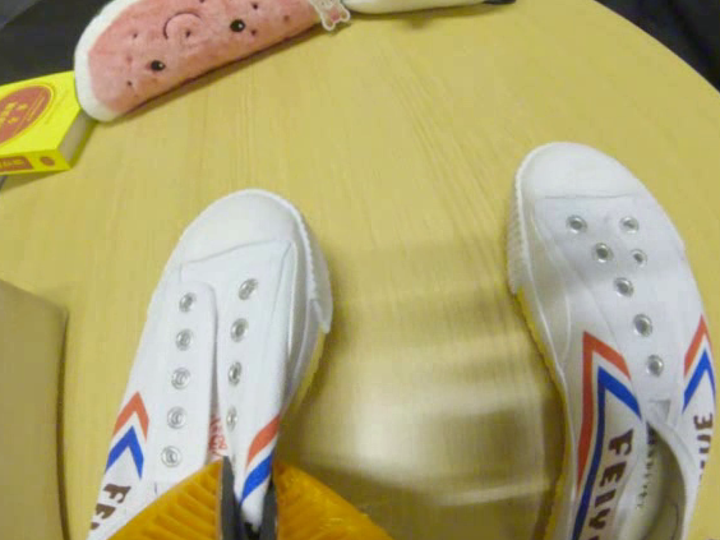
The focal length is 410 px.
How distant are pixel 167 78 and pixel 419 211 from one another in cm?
30.9

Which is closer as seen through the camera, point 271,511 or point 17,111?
point 271,511

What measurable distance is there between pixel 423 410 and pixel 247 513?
102 mm

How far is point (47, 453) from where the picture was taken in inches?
7.34

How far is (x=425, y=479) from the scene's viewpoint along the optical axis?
0.165 meters

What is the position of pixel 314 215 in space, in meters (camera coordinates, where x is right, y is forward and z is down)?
(-0.028, 0.255, -0.039)

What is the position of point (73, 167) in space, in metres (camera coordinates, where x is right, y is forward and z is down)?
(-0.303, 0.356, -0.134)

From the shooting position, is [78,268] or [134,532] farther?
[78,268]

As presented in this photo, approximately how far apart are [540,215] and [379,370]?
0.384ft

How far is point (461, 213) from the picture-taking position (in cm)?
23.7

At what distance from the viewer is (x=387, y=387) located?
19.1cm

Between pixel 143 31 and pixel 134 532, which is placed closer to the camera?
pixel 134 532

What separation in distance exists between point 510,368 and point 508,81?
0.836 ft

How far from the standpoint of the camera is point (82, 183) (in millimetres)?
336

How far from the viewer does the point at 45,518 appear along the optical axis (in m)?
0.156

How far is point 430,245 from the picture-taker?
0.229 m

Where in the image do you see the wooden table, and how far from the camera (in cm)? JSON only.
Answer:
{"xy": [414, 130], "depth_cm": 27.9}

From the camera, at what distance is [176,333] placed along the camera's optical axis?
6.16 inches
